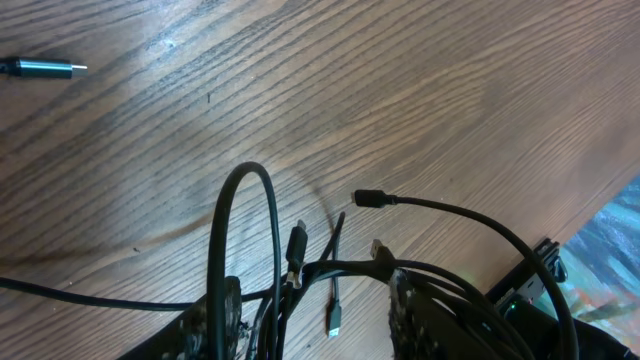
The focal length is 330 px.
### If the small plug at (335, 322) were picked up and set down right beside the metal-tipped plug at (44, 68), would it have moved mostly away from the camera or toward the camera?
toward the camera

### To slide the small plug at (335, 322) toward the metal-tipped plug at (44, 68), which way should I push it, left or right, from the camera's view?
left

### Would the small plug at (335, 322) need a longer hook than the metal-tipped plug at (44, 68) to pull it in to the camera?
yes

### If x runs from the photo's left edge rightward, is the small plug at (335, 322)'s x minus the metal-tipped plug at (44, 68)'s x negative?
no

